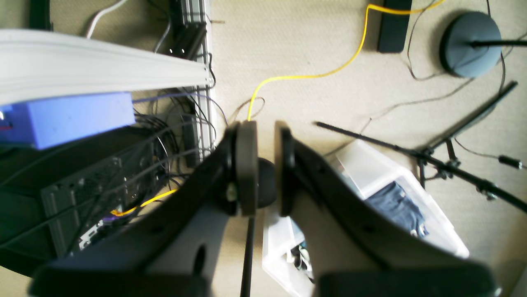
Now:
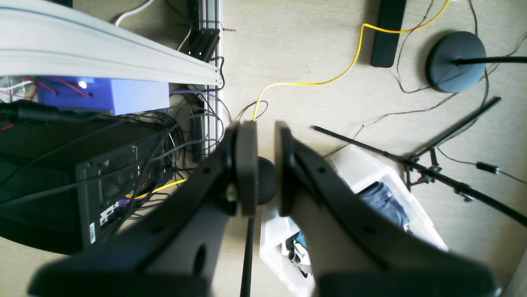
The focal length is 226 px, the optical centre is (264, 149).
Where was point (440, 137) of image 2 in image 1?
[457, 127]
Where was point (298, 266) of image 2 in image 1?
[305, 273]
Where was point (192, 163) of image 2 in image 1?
[187, 169]
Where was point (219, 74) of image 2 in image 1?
[208, 71]
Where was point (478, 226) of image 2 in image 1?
[498, 220]
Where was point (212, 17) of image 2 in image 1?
[197, 8]
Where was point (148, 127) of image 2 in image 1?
[135, 133]
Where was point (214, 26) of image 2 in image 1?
[200, 19]
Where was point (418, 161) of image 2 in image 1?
[433, 155]
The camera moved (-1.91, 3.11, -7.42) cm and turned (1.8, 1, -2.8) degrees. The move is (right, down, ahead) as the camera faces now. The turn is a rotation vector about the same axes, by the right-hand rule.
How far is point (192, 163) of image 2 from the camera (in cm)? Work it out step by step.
In image 1: (187, 169)
Lens distortion: small
Corrected for the turn = (187, 169) rotated by (-1.8, -1, 2.8) degrees = (181, 172)
Disparity in x = 181 - 192 = -11 px
Pixels from centre = 181 - 264 = -83 px
Depth = (focal length · move right - pixels from centre · move ahead) / disparity = (226 · (-1.91) - (-83) · (-7.42)) / (-11) = (-431.66 - 615.86) / (-11) = -1047.52 / (-11) = 95.2 cm
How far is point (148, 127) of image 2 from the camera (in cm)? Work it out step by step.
In image 1: (135, 133)
Lens distortion: small
Corrected for the turn = (135, 133) rotated by (-1.8, -1, 2.8) degrees = (131, 134)
Disparity in x = 131 - 148 = -17 px
Pixels from centre = 131 - 264 = -133 px
Depth = (focal length · move right - pixels from centre · move ahead) / disparity = (226 · (-1.91) - (-133) · (-7.42)) / (-17) = (-431.66 - 986.86) / (-17) = -1418.52 / (-17) = 83.4 cm
